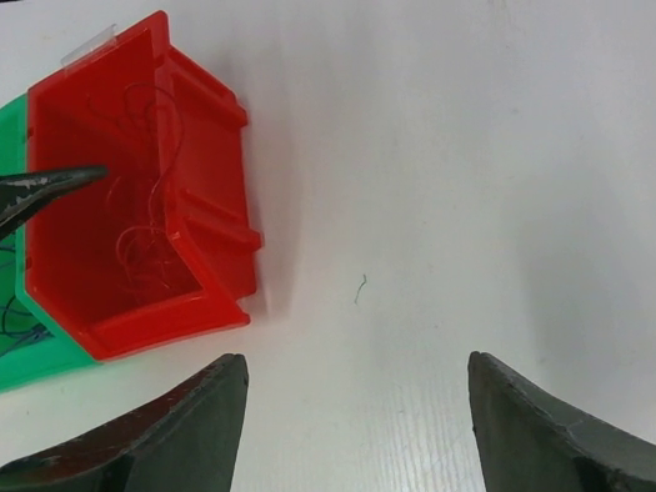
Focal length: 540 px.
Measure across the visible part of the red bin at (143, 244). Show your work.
Actual size ~ 18.7 cm
Opposite edges: (116, 36), (153, 345)
Size in pixels = sqrt((153 - 116)**2 + (345 - 36)**2) = 311 px
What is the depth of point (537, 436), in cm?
9.0
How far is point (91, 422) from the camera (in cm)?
38.8
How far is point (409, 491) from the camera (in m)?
0.28
